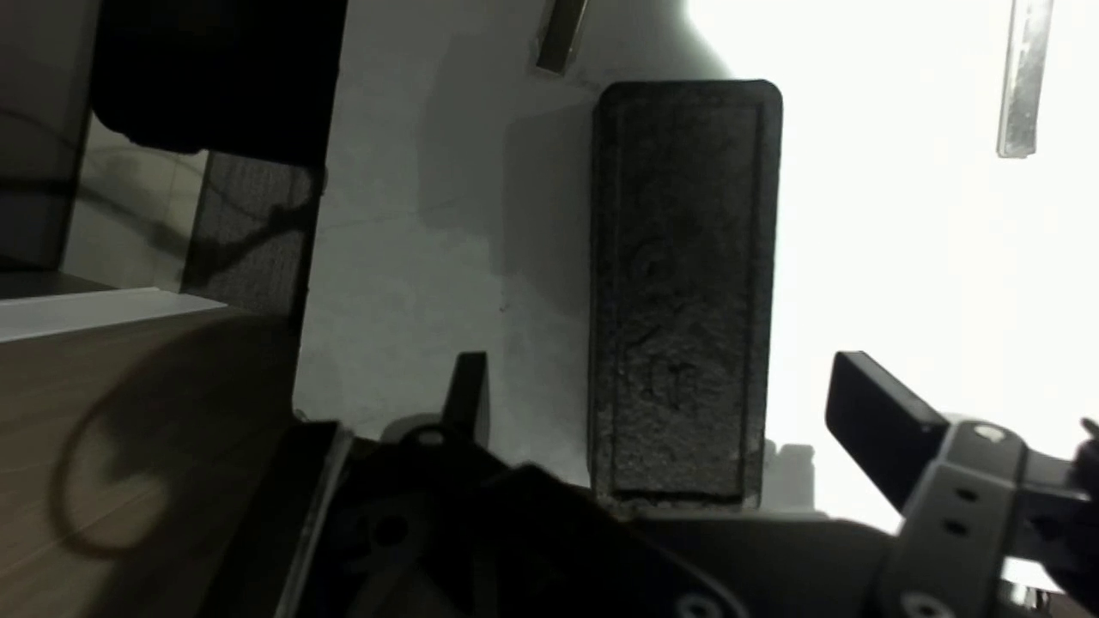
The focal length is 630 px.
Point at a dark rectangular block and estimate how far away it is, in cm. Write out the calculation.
Position in the image: (689, 134)
Opposite edges: (592, 291), (770, 295)
Span in pixels = √((770 - 592)² + (295 - 291)²) = 178 px
Actual span ≈ 5.0 cm
Distance = focal length · actual span / span in pixels = 630 · 5.0 / 178 = 17.7 cm
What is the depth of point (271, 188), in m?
1.05
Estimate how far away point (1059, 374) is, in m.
0.20
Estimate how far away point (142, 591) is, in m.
0.35
